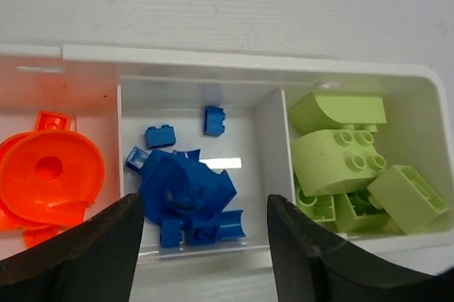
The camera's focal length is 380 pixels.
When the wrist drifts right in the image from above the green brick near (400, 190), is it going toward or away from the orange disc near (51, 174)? away from
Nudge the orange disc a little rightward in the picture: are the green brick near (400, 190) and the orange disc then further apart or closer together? closer together
